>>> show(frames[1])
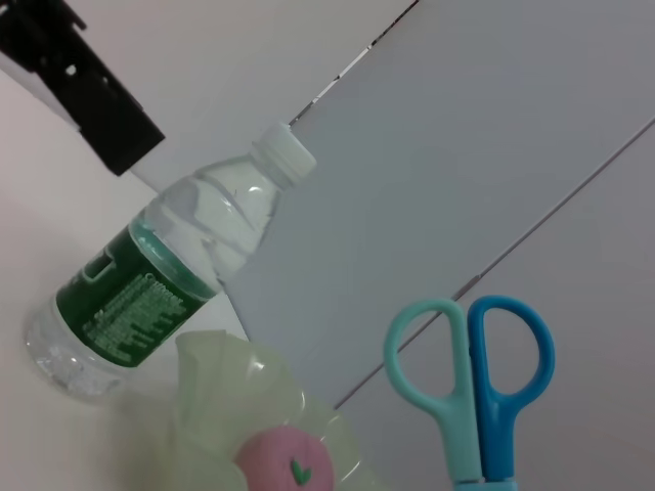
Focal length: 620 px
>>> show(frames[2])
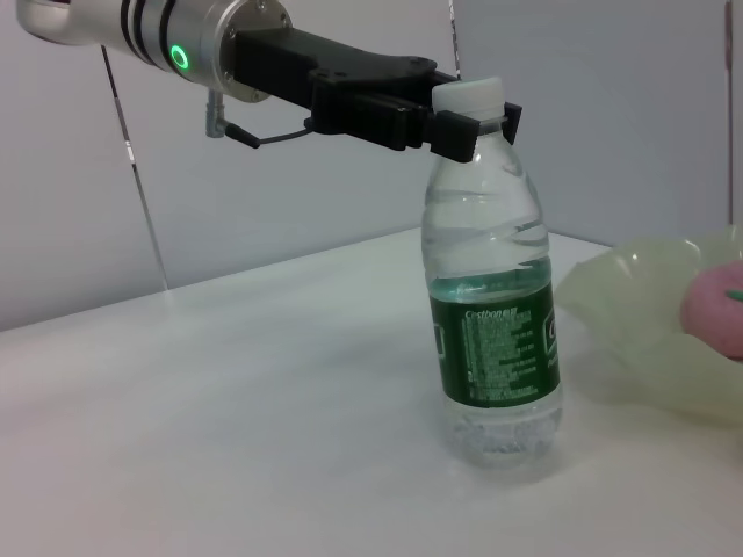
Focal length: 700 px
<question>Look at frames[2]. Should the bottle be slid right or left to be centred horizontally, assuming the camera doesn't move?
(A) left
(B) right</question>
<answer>A</answer>
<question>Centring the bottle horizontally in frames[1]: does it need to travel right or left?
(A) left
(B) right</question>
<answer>B</answer>
